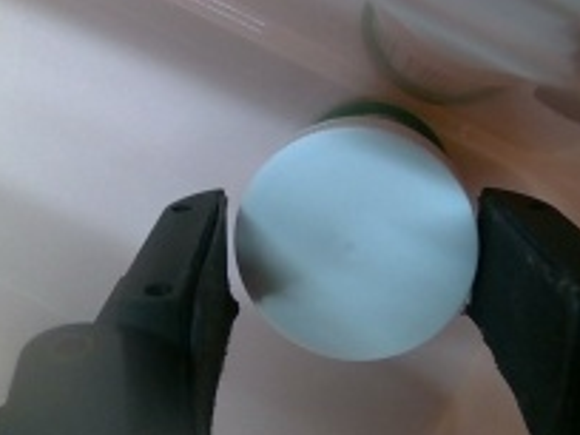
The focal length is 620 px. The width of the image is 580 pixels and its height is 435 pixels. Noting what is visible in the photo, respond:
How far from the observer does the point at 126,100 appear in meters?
0.154

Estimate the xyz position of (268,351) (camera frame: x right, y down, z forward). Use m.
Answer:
(-0.006, 0.036, 0.167)

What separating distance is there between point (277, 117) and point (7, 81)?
0.224ft

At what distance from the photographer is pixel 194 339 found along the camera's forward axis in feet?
0.239

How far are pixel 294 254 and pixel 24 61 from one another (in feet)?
0.334

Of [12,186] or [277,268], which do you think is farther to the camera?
[12,186]

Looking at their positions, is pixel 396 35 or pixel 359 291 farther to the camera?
pixel 396 35

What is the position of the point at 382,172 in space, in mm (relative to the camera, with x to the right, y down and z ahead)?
(13, -7, 88)

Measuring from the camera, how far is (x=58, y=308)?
16.7 cm

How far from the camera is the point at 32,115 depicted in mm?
156

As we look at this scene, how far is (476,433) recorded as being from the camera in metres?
0.170

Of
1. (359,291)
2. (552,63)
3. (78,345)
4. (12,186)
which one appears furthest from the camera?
(12,186)

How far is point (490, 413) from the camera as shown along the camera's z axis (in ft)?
0.552

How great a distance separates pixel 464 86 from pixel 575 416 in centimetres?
9.2

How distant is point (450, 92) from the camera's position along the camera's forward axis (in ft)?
0.482

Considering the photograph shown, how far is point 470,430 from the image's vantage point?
0.170 metres

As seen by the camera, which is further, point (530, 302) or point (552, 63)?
point (552, 63)

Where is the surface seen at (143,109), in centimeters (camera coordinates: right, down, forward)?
(-3.6, -2.7, 15.4)

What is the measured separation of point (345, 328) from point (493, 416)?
98 mm

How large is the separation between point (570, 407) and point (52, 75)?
0.135 metres

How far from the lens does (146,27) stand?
149 millimetres

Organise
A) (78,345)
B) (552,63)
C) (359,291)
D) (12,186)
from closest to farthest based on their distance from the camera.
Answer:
(78,345) → (359,291) → (552,63) → (12,186)

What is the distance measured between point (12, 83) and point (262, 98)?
63 mm
